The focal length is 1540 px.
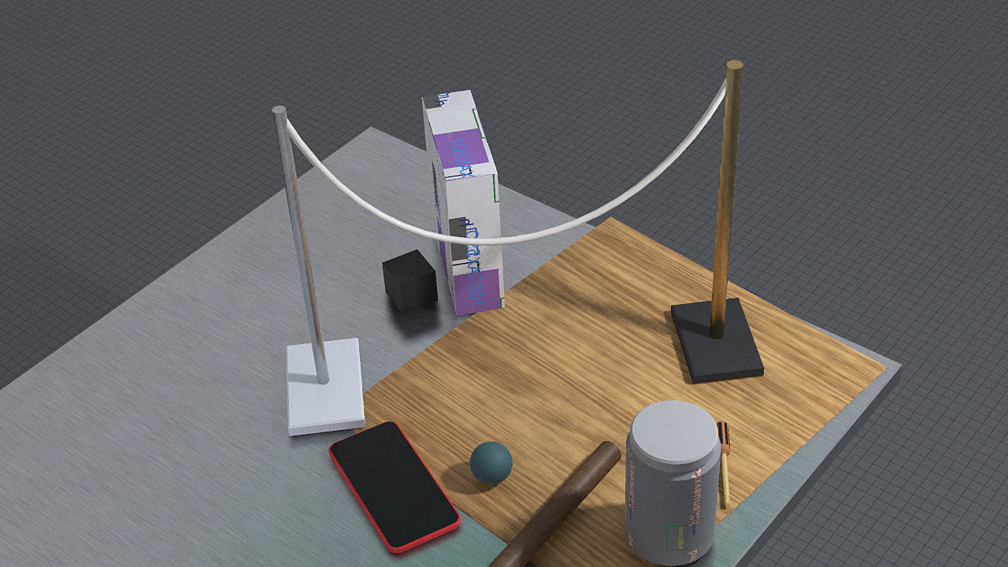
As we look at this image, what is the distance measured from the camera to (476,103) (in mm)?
3232

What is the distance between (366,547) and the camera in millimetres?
1482

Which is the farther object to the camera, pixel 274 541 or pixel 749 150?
pixel 749 150

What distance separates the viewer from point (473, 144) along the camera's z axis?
5.406ft

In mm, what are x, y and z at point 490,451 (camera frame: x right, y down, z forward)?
(-14, 165, 1511)

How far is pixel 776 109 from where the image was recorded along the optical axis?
317.0cm

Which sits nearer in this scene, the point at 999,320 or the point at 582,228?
the point at 582,228

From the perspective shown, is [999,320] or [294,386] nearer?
[294,386]

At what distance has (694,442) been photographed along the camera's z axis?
137.0 centimetres

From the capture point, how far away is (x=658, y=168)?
1.505 m

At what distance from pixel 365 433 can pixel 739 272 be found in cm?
134.4

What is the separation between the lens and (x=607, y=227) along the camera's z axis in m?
1.834

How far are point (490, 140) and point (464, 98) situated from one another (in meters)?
1.417

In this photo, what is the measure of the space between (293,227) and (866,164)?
1.787 metres

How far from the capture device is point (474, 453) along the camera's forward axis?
151.9 cm

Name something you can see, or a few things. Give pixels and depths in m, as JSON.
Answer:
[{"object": "jar", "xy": [672, 483], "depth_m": 1.366}, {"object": "screwdriver", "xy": [724, 453], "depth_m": 1.541}]

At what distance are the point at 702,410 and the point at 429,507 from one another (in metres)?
0.293

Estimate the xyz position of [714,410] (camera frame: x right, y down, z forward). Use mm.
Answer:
(219, 132, 1600)
